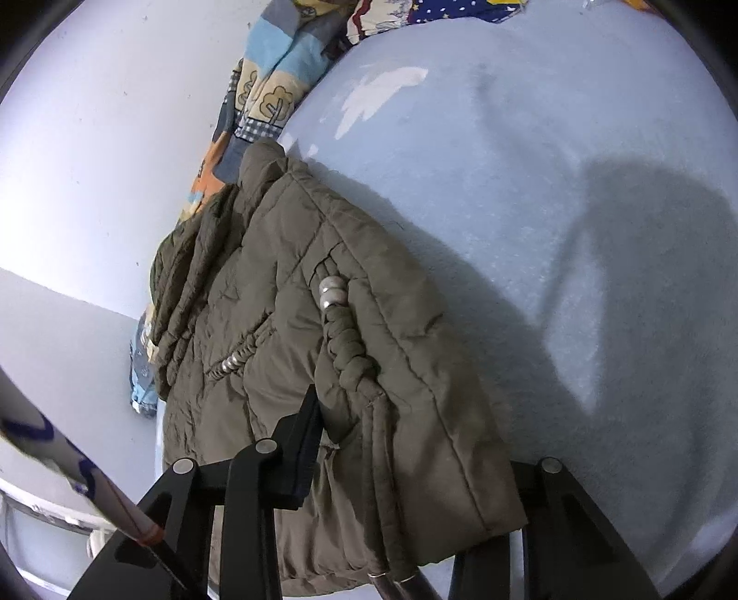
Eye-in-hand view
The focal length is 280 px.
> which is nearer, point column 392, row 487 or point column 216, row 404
point column 392, row 487
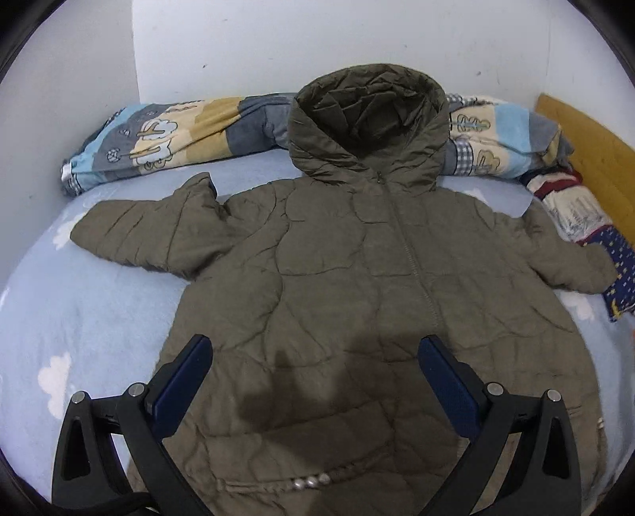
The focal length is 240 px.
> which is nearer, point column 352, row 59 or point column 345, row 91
point column 345, row 91
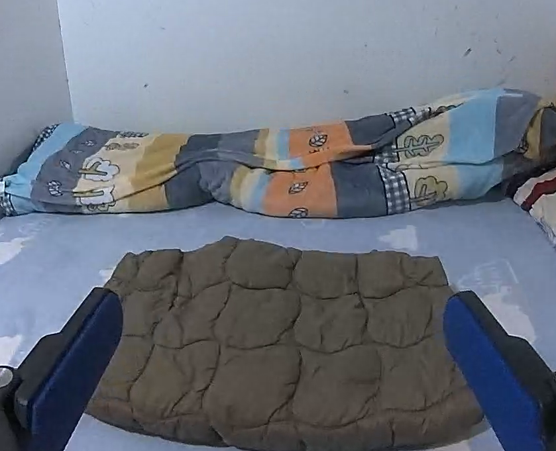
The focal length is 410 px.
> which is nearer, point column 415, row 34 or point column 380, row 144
point column 380, row 144
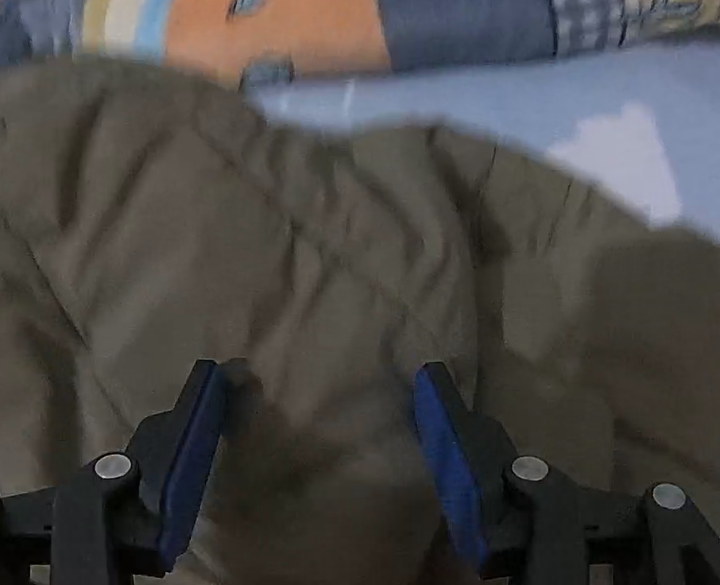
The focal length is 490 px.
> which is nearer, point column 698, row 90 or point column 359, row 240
point column 359, row 240
